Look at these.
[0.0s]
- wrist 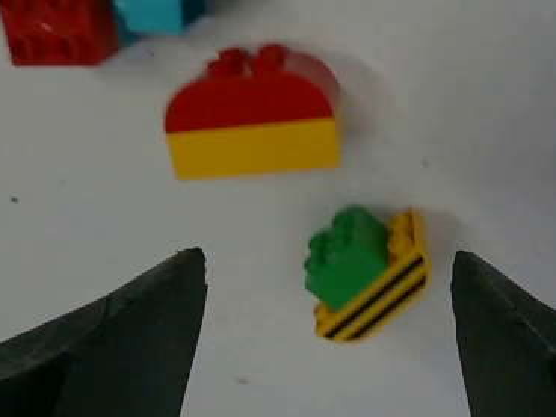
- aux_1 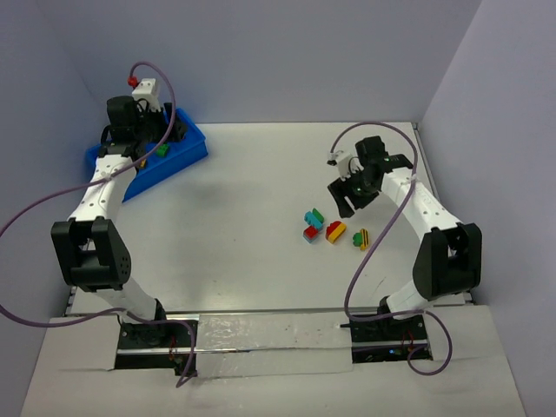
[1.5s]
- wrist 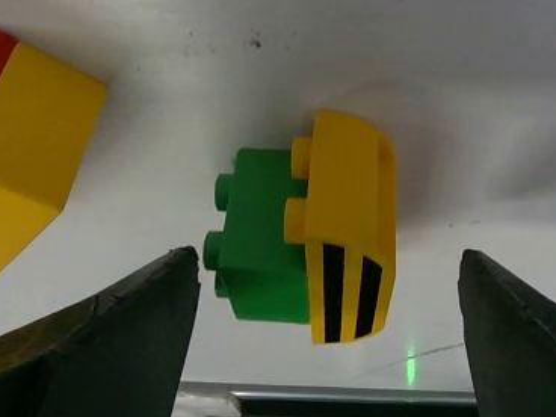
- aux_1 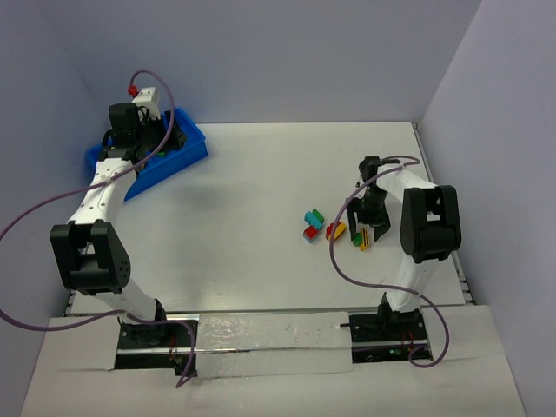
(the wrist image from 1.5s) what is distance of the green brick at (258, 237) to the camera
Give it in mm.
129 mm
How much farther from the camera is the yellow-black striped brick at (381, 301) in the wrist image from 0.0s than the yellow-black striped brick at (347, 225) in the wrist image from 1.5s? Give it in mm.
127 mm
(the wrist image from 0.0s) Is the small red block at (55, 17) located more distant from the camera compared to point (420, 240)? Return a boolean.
false
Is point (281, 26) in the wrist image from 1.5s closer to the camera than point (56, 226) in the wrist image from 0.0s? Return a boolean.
true
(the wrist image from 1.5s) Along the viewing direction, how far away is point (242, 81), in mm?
119 mm
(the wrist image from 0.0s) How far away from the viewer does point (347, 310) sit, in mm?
247 mm
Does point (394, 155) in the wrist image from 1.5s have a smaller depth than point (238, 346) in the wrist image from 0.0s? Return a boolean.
true
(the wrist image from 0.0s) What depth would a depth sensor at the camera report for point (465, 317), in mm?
128 mm
